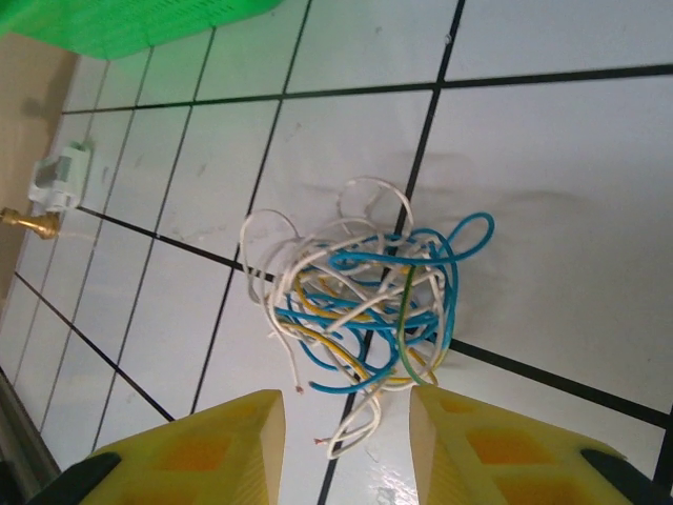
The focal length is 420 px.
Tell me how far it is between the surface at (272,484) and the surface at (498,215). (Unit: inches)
I get 4.5 inches.

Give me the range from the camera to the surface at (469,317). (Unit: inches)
5.8 inches from the camera.

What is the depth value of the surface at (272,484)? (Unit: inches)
Depth: 3.3 inches.

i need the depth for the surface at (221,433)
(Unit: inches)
It's 2.8 inches away.

